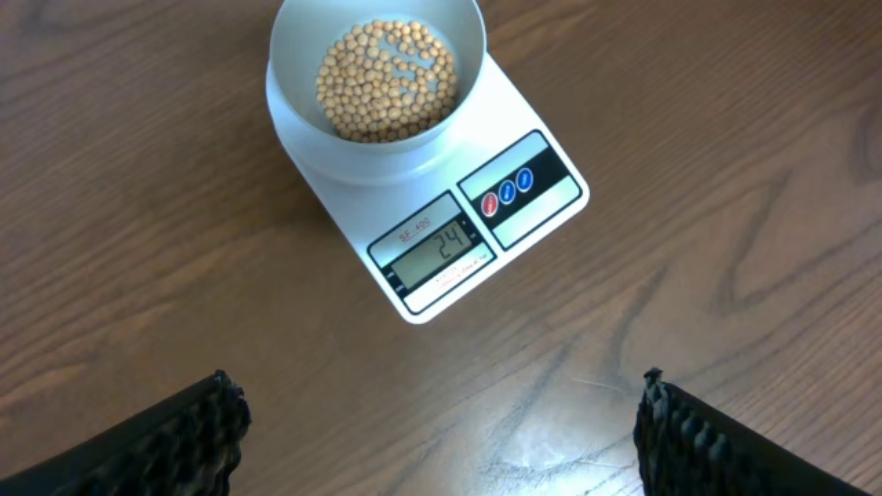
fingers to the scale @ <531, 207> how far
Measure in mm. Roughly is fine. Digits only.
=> 221
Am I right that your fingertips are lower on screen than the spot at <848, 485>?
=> no
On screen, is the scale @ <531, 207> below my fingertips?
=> no
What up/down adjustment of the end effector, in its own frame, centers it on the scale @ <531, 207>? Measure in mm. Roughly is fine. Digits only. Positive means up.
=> -35
